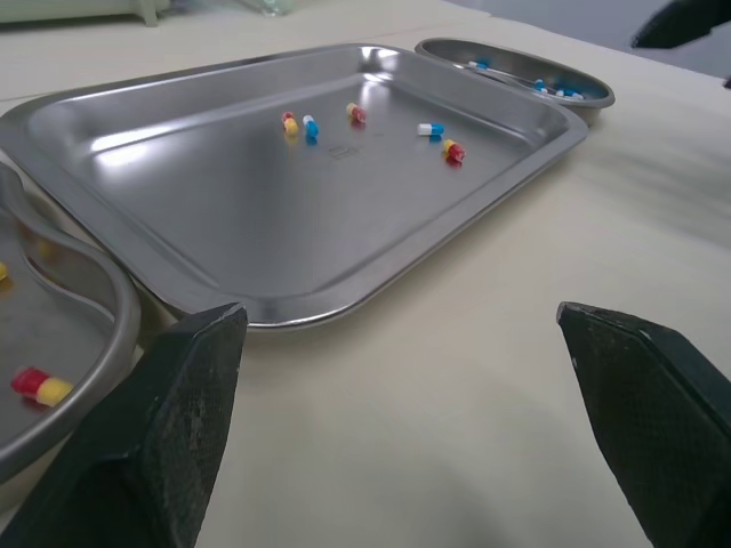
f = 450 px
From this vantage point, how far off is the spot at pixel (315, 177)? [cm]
24.9
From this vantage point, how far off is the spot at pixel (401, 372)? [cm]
15.7
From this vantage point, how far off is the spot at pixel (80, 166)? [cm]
22.5
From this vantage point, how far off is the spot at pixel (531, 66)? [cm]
43.1
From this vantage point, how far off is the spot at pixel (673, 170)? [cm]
32.2
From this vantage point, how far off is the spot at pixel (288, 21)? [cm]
50.8
